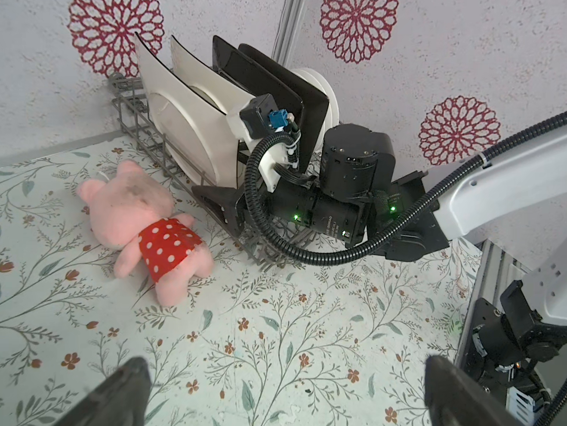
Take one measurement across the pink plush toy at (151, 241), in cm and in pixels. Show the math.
Actual span ≈ 18.9 cm
Edge pixels: (117, 173), (181, 300)
Apparent span = sqrt((181 - 117)^2 + (300 - 173)^2) = 142 px
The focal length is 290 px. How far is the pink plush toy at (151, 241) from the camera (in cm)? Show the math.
Depth = focal length * actual span / apparent span = 290 * 18.9 / 142 = 38.6 cm
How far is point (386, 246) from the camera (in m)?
0.31
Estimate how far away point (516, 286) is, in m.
0.43
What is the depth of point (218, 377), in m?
0.36
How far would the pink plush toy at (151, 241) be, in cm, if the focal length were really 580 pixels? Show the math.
Depth = focal length * actual span / apparent span = 580 * 18.9 / 142 = 77.2 cm
